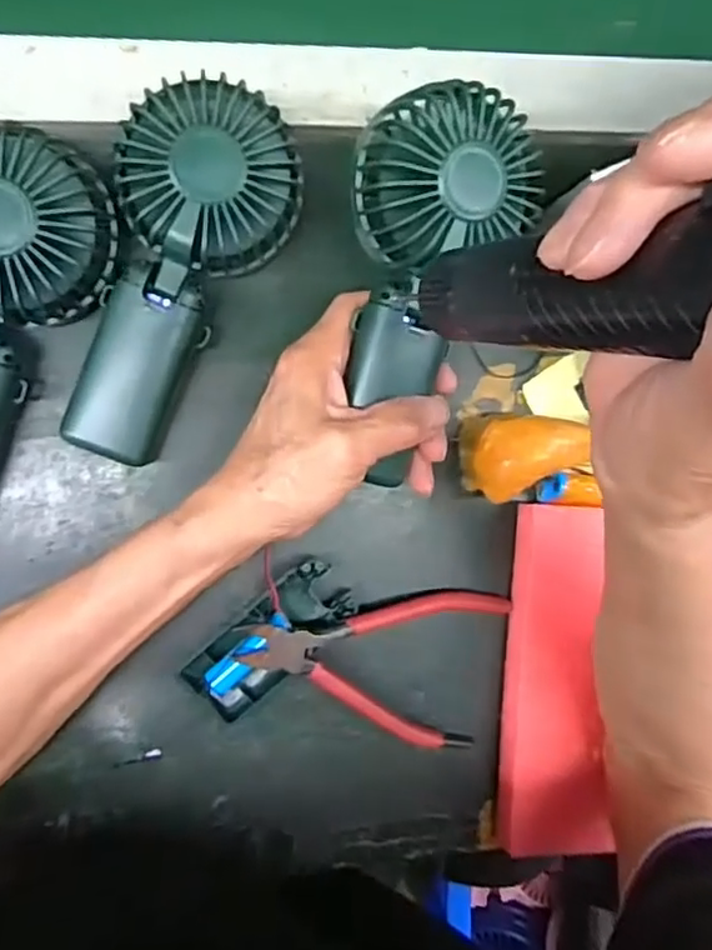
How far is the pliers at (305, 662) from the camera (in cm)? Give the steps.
Edge pixels: (238, 659), (510, 602)
Real size across the line of sight ≈ 14.9 cm
Size in pixels = √((510 - 238)² + (659 - 602)²) = 278 px
Focal length ≈ 710 px
Distance from the camera = focal length × real size / size in pixels = 710 × 14.9 / 278 = 38.1 cm
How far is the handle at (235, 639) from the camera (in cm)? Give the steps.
Edge pixels: (195, 691), (330, 566)
Real size across the line of sight ≈ 9.7 cm
Size in pixels = √((330 - 195)² + (691 - 566)²) = 184 px
Distance from the camera = focal length × real size / size in pixels = 710 × 9.7 / 184 = 37.4 cm
